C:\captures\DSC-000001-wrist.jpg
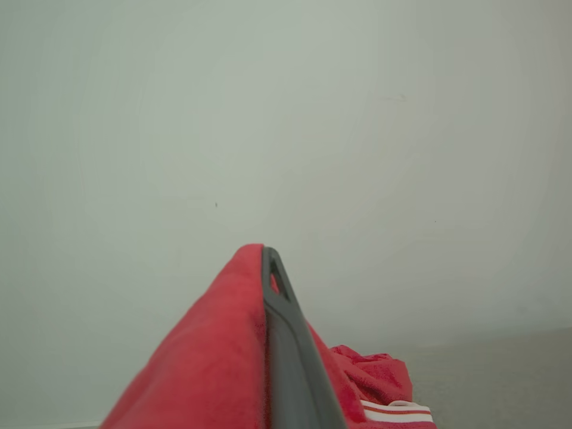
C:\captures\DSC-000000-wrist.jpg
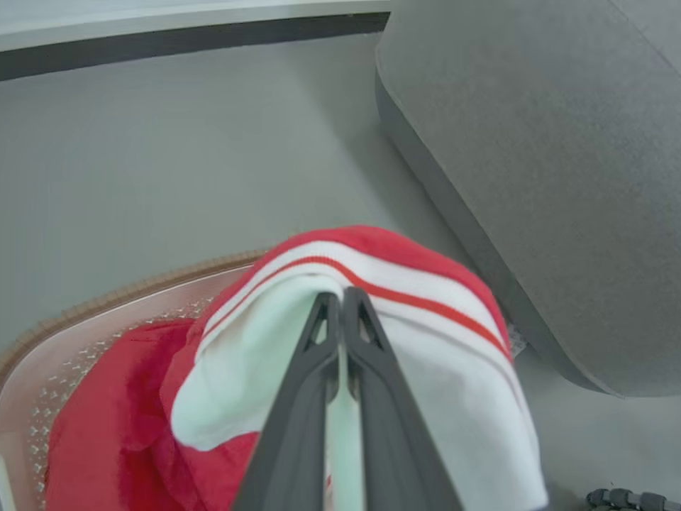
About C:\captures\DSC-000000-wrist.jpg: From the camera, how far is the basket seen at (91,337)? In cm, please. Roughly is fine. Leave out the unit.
25
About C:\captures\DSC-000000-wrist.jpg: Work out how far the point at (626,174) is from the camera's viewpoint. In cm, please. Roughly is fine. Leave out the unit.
30
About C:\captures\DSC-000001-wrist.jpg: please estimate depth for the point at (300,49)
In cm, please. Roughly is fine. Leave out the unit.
64
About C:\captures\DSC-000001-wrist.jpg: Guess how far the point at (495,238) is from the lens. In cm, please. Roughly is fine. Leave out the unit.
81
